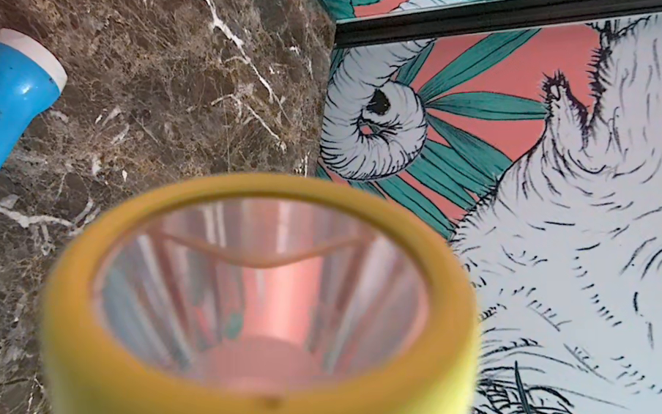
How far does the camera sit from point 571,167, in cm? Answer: 69.4 centimetres.
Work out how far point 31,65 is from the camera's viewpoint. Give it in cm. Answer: 26.1 centimetres.
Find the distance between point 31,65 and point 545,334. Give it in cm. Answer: 62.9 centimetres.
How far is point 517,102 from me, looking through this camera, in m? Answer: 0.738 metres.
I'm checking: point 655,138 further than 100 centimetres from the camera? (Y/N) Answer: N.
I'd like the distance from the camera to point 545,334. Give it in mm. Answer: 661 millimetres.
